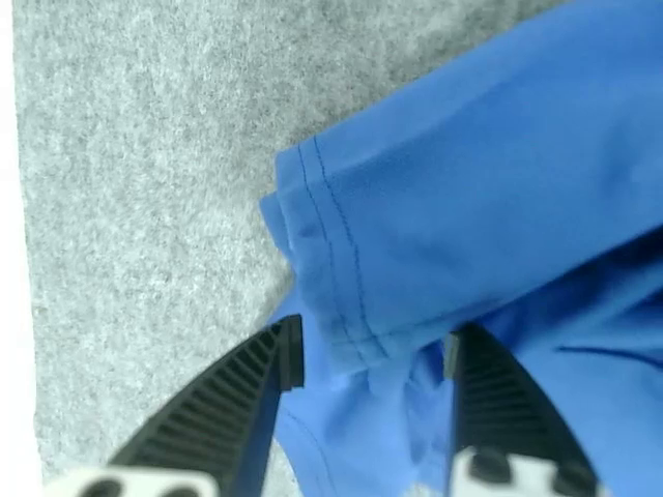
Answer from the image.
point (x=156, y=194) z distance from camera	8.8 inches.
Euclidean distance point (x=156, y=194) to point (x=24, y=26)	4.4 inches.
viewer distance to point (x=24, y=26)	9.2 inches.
depth offset point (x=157, y=405) relative to point (x=321, y=54)	3.4 inches.
point (x=153, y=122) distance to camera	8.4 inches.
point (x=112, y=266) distance from viewpoint	9.8 inches.
